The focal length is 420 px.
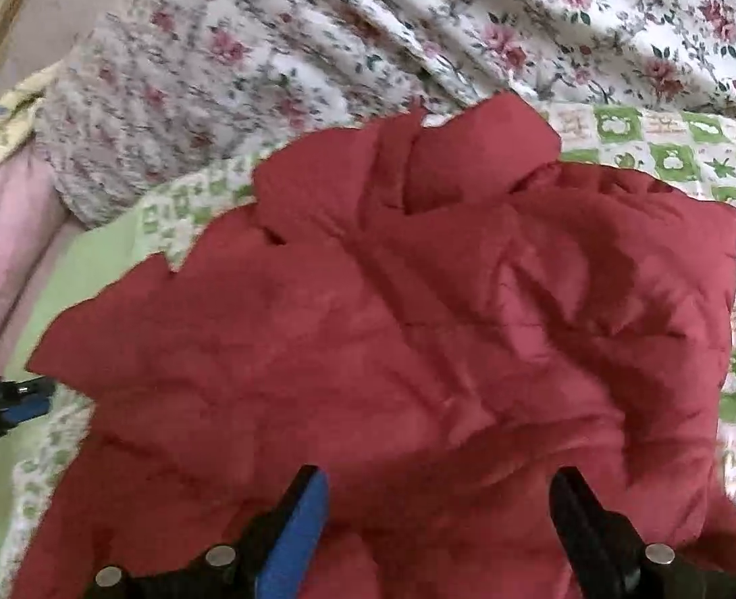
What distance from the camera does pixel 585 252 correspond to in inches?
6.18

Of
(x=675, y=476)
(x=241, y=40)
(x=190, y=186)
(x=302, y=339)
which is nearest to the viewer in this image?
(x=675, y=476)

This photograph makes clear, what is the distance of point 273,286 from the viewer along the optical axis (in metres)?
0.233

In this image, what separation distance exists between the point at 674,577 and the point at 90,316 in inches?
23.60

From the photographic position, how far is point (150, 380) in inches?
10.76

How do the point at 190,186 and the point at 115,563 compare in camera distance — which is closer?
the point at 115,563

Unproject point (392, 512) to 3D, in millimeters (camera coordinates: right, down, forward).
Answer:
(8, 90, 160)

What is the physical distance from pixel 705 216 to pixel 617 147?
15.4 centimetres

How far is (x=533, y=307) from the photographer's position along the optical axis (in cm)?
16.8

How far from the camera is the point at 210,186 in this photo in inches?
19.66

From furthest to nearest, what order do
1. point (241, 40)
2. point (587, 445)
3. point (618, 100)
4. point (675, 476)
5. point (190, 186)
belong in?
1. point (190, 186)
2. point (241, 40)
3. point (618, 100)
4. point (587, 445)
5. point (675, 476)

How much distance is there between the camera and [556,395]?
15.2 centimetres

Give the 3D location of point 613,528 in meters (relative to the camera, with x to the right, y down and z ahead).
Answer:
(0.052, 0.048, 0.067)

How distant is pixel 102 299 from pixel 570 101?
0.577m

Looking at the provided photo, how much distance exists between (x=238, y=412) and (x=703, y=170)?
1.190 ft

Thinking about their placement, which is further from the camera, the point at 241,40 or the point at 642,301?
the point at 241,40

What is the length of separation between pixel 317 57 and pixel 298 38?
29mm

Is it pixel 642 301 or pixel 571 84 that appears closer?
pixel 642 301

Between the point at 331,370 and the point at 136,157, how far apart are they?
1.805ft

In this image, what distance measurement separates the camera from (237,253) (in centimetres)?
35.5

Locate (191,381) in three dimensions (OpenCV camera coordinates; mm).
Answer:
(-109, 46, 233)

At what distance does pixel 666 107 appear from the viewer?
28.2 cm

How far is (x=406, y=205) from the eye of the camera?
0.968 ft
